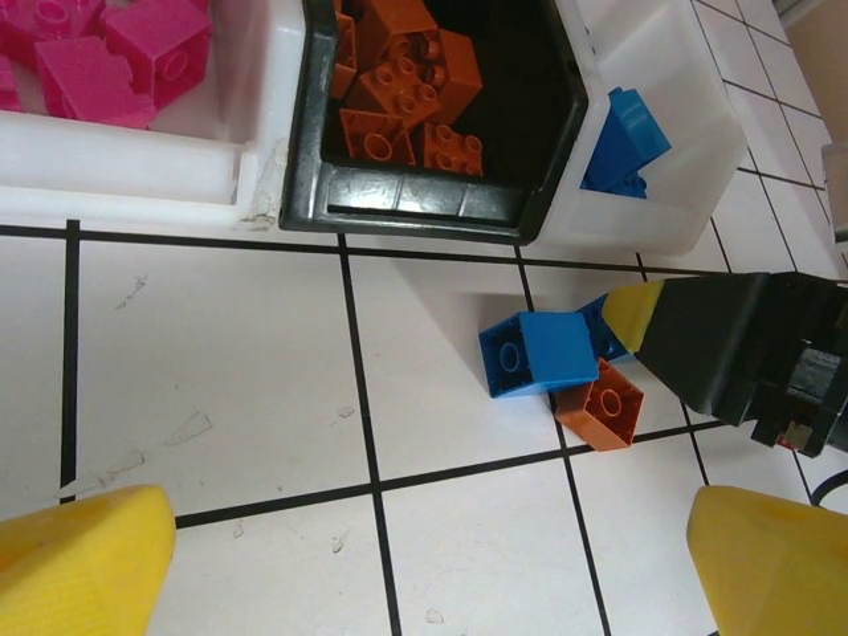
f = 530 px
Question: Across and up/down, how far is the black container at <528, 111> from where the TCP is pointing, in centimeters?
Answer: 4.6 cm to the right and 5.2 cm up to line up with the black container at <528, 111>.

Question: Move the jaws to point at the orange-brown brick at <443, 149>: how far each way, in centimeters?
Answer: Adjust 0.8 cm to the right and 3.5 cm up.

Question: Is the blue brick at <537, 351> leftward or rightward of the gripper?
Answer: It's right for the blue brick at <537, 351>.

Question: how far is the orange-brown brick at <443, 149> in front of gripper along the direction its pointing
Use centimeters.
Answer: Something like 18.9 cm.

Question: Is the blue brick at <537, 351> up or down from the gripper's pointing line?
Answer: In the gripper's frame, pointing straight at the blue brick at <537, 351> requires the gripper to move down.

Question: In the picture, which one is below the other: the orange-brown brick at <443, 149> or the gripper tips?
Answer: In the picture, the gripper tips are below the orange-brown brick at <443, 149>.

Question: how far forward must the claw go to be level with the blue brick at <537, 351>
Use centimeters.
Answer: 12.5 cm in the pointing direction.

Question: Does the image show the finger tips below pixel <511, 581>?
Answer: No.

